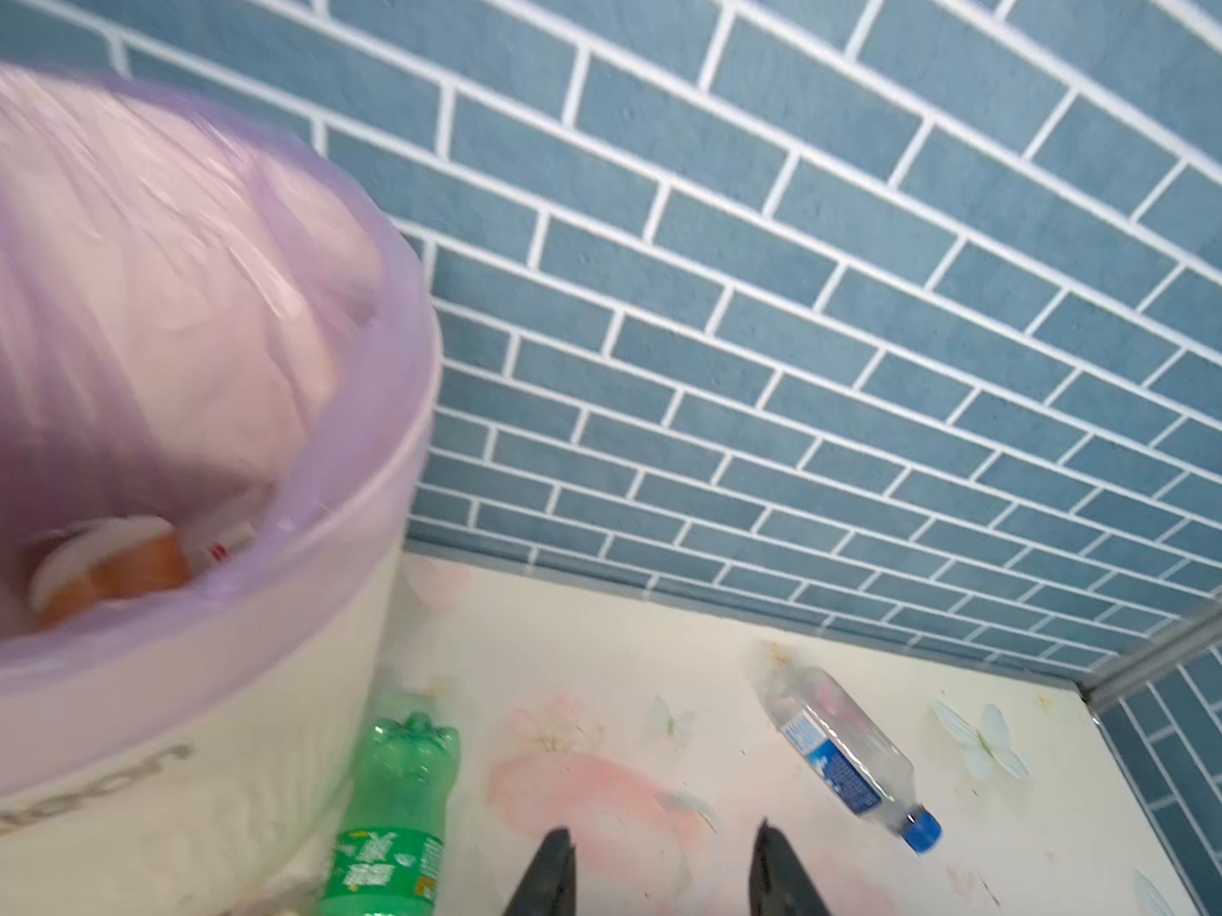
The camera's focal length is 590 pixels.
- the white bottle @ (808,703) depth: 20 inches
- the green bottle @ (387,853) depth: 13 inches
